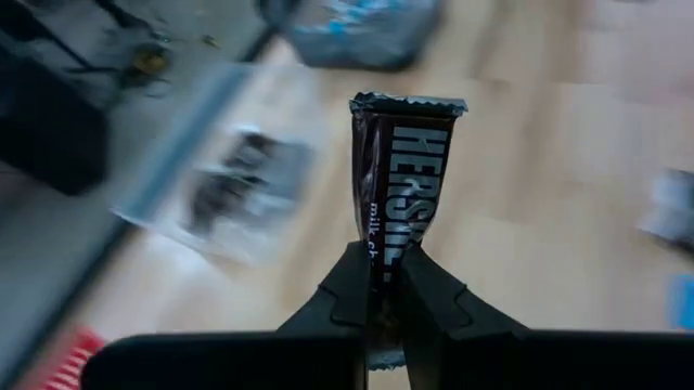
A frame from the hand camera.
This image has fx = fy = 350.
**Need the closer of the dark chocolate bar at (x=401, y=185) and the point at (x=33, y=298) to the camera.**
the dark chocolate bar at (x=401, y=185)

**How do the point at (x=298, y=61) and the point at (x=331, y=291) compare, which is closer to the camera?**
the point at (x=331, y=291)

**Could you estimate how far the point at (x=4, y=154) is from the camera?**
roughly 1762 mm

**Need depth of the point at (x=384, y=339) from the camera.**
roughly 93 mm

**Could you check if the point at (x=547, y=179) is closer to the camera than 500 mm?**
yes

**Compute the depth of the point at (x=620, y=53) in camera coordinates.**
roughly 322 mm

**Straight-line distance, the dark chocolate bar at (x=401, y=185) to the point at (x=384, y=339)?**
roughly 41 mm

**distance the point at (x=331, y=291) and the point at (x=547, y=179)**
roughly 268 mm

